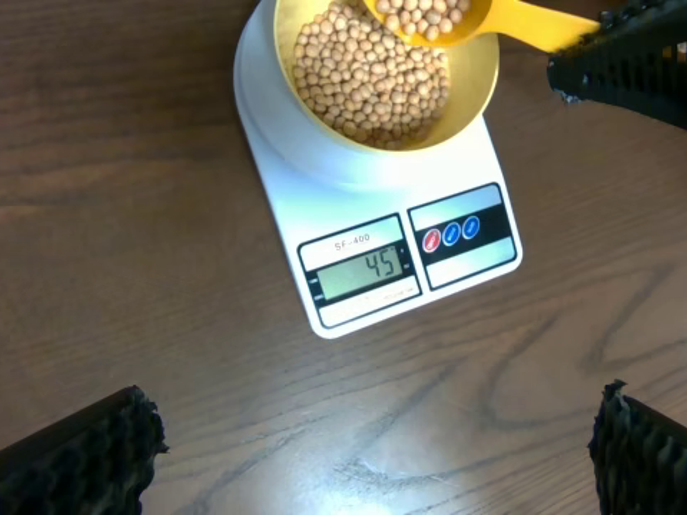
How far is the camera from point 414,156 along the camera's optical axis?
9.33 inches

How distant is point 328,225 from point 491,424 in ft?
0.583

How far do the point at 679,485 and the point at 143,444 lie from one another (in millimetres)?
99

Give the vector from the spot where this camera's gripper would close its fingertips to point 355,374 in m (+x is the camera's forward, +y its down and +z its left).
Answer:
(0.208, 0.042, -0.002)

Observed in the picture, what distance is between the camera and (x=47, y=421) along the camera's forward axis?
276mm

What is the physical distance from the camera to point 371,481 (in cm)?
30.0

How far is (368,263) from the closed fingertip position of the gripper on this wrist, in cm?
19.8

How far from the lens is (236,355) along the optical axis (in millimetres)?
293

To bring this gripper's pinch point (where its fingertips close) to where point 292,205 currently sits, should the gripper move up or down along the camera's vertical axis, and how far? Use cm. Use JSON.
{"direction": "up", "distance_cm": 6.5}

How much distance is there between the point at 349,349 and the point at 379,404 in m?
0.041

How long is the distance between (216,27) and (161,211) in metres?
0.124

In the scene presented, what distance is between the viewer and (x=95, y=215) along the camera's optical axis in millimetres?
287

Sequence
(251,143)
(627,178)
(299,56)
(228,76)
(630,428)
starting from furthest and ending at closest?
(627,178) > (228,76) > (251,143) > (299,56) > (630,428)

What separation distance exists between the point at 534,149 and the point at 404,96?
0.409 feet

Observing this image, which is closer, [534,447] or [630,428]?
[630,428]

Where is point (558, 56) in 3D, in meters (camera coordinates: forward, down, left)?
(0.185, -0.083, -0.089)

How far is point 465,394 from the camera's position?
1.027 ft

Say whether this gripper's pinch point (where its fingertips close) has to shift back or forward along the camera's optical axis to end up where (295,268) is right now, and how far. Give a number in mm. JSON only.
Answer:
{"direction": "forward", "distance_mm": 187}

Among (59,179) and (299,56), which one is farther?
(59,179)

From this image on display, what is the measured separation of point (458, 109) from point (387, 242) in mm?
90

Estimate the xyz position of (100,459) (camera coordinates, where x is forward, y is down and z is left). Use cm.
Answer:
(8.4, 3.5, 4.2)

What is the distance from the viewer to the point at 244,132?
30.3 cm

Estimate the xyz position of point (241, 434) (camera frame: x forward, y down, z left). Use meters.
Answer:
(0.290, 0.108, 0.062)

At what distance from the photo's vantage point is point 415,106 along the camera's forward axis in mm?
271

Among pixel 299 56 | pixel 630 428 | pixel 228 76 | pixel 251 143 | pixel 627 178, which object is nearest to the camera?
pixel 630 428

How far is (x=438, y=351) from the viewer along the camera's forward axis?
312 mm

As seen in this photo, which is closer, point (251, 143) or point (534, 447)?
point (251, 143)
